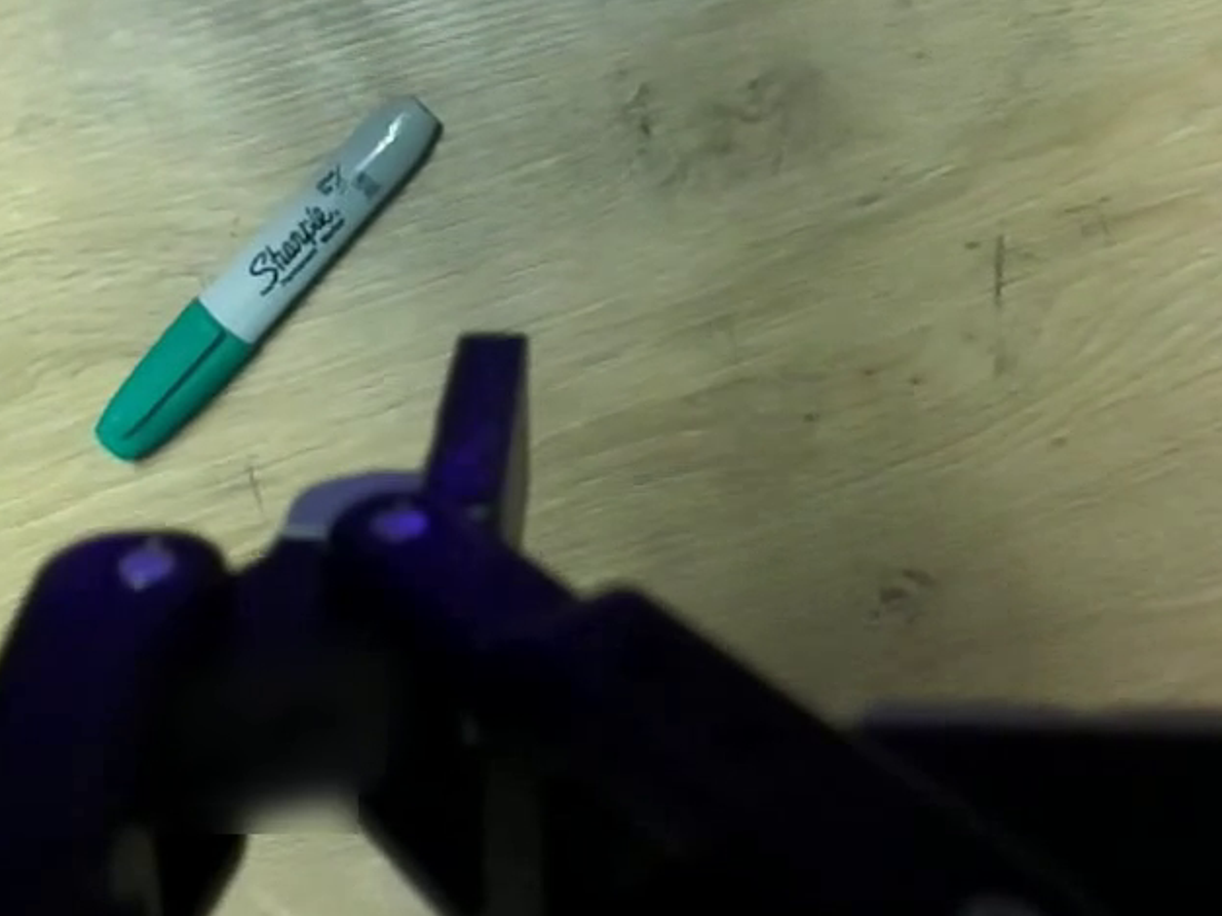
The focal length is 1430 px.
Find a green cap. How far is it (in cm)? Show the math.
Location: (190, 365)
Opposite edges: (109, 450), (223, 327)
Apparent span = sqrt((223 - 109)**2 + (450 - 327)**2) = 168 px
Actual span ~ 5.2 cm
Depth = focal length * actual span / apparent span = 1430 * 5.2 / 168 = 44.3 cm
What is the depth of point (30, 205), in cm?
43.2
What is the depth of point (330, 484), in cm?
40.4
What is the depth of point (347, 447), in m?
0.440
